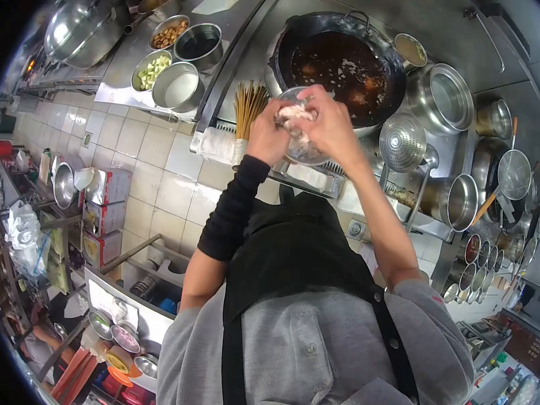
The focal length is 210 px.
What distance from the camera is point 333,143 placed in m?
0.30

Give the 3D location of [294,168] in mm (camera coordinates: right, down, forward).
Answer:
(78, -108, 657)

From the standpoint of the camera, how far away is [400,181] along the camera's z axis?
0.77 meters

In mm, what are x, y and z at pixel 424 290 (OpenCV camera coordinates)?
(250, 146, 248)

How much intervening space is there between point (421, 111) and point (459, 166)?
0.36m

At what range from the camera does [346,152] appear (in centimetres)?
29.6

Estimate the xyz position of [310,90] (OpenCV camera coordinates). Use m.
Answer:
(0.061, -0.184, 0.299)

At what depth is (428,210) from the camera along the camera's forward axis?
730 millimetres

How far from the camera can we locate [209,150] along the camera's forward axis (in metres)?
0.66

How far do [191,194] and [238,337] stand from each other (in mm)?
1423

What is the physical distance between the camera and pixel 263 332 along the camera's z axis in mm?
202

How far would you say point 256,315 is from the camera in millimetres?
229

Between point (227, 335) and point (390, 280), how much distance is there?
0.33 meters

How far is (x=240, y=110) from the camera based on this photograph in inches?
24.62

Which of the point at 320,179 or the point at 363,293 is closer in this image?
the point at 363,293

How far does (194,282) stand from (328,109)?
367mm

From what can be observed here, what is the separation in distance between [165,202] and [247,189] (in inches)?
56.32

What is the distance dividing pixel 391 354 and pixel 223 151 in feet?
2.19

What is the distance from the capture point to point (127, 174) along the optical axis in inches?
56.06
